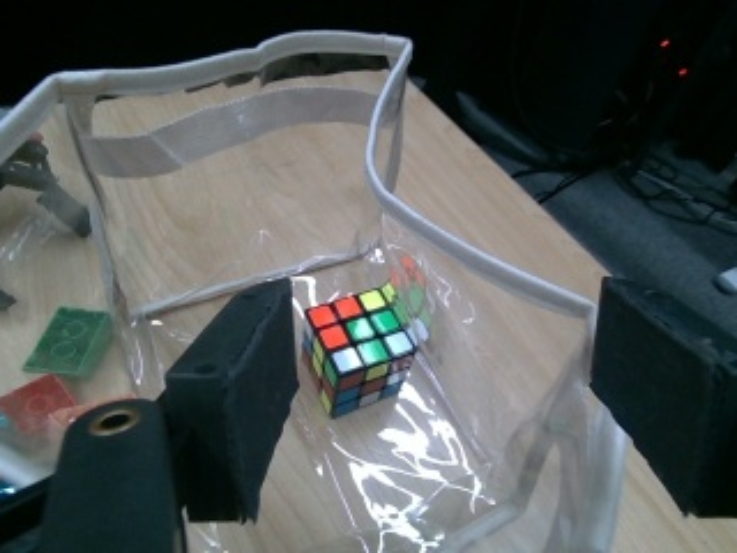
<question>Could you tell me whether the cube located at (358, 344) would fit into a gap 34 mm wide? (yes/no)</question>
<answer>No.</answer>
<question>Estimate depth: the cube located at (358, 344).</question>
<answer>Approx. 315 mm.</answer>
